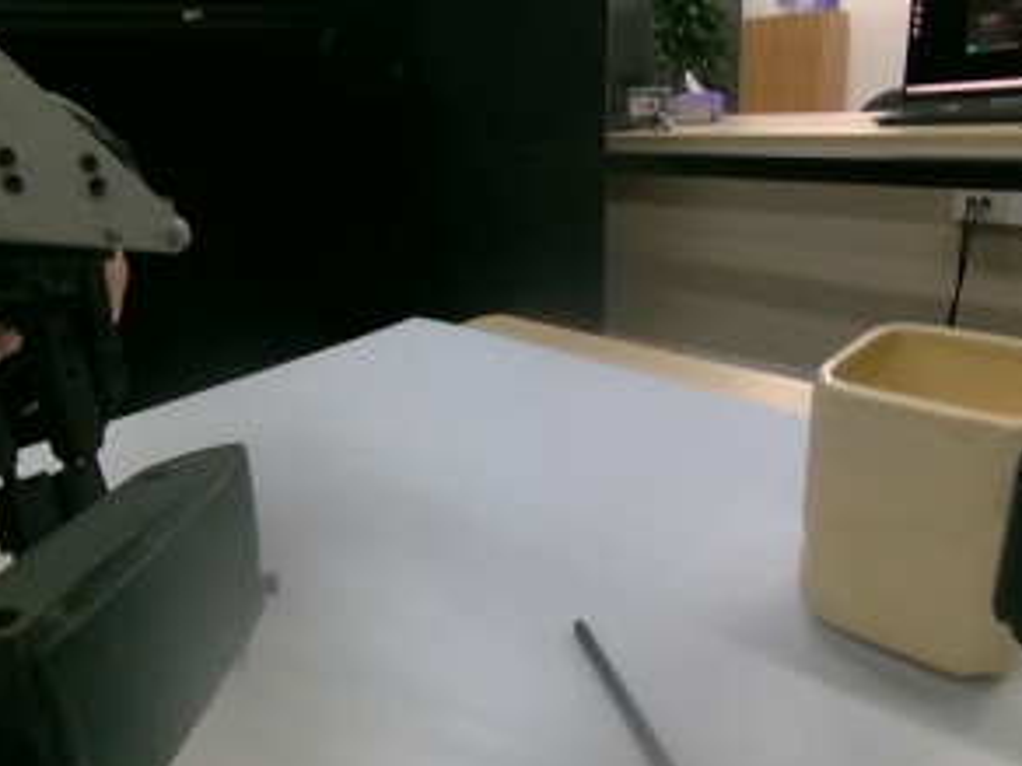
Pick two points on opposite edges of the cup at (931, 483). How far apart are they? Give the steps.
True size ≈ 12.9 cm
Edges: (890, 648), (969, 332)
Apparent size = √((969 − 890)² + (648 − 332)²) = 326 px
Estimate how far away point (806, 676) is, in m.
0.29
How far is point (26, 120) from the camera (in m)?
0.20
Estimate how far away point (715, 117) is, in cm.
191.1
